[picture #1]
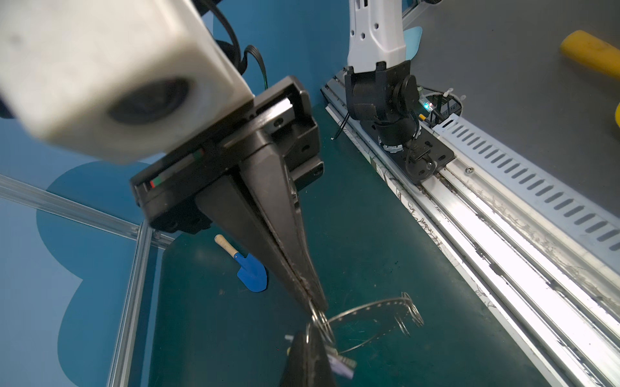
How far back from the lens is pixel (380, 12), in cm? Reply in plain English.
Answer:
Pixel (380, 12) appears at a camera distance of 25.0 cm.
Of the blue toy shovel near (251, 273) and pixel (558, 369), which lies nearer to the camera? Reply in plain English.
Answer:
The blue toy shovel near (251, 273) and pixel (558, 369) differ in depth, and the closer of them is pixel (558, 369).
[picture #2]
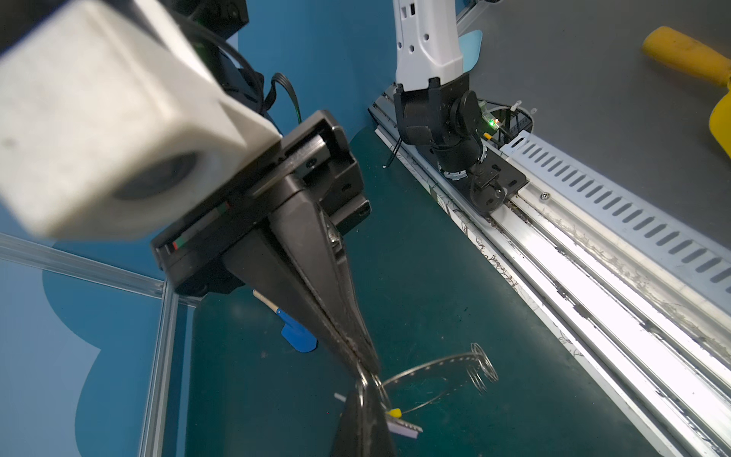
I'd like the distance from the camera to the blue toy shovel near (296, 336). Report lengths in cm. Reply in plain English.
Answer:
From the viewpoint of this photo, the blue toy shovel near (296, 336) is 47.3 cm away.
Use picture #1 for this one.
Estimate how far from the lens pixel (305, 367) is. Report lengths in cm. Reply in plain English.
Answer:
From the lens, pixel (305, 367) is about 7.1 cm away.
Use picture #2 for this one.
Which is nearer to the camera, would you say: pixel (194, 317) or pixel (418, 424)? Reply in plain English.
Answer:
Checking pixel (194, 317) against pixel (418, 424), the one with less depth is pixel (418, 424).
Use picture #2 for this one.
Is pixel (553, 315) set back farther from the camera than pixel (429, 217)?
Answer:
No.
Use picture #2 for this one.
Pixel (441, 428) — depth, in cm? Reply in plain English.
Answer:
The range from the camera to pixel (441, 428) is 29.7 cm.
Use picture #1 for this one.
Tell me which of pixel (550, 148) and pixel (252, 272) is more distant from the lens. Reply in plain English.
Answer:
Comparing how far pixel (550, 148) and pixel (252, 272) are from the camera, the farther is pixel (252, 272).
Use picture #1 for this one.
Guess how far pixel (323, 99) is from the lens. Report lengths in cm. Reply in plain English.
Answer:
The camera is separated from pixel (323, 99) by 61.3 cm.
